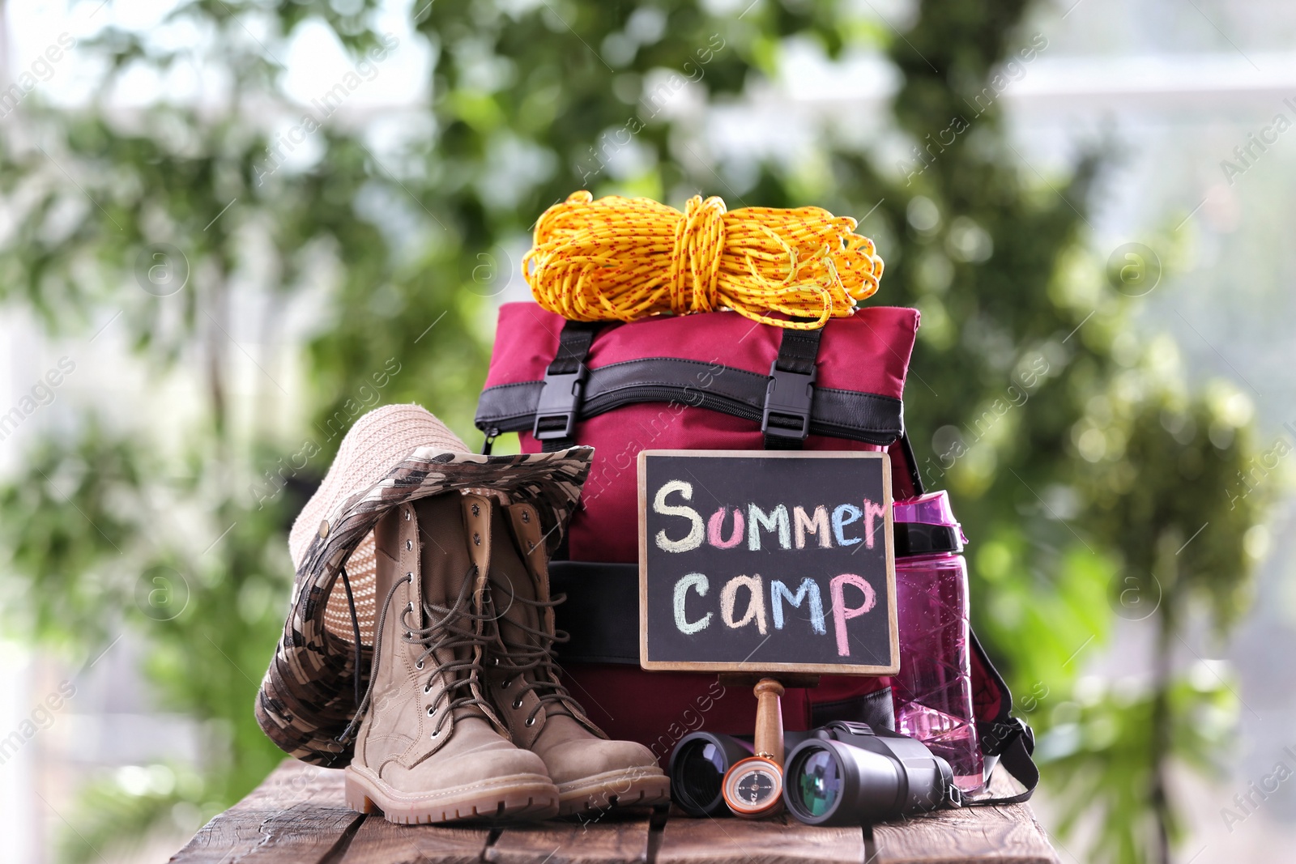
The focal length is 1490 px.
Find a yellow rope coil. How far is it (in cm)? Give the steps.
Pixel: (699, 261)
Opposite edges: (525, 257), (880, 267)
Size in the image = √((880 − 525)² + (267 − 257)²) = 355 px
Physical size ≈ 27.0 cm
Distance = focal length × physical size / size in the image = 1490 × 27.0 / 355 = 113.3 cm
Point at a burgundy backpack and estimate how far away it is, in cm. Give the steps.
Pixel: (701, 412)
Opposite edges: (616, 323), (822, 723)
Size in the image = √((822 − 616)² + (723 − 323)²) = 450 px
Physical size ≈ 33.6 cm
Distance = focal length × physical size / size in the image = 1490 × 33.6 / 450 = 111.3 cm
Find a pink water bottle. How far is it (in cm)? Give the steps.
Pixel: (936, 636)
Opposite edges: (920, 496), (962, 789)
Size in the image = √((962 − 920)² + (789 − 496)²) = 296 px
Physical size ≈ 22.2 cm
Distance = focal length × physical size / size in the image = 1490 × 22.2 / 296 = 111.8 cm
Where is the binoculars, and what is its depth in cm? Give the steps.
Pixel: (823, 775)
Opposite edges: (671, 770), (952, 780)
Size in the image = √((952 − 671)² + (780 − 770)²) = 281 px
Physical size ≈ 18.6 cm
Distance = focal length × physical size / size in the image = 1490 × 18.6 / 281 = 98.6 cm
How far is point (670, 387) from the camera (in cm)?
111.0
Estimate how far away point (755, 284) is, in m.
1.113
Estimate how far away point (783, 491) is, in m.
1.066
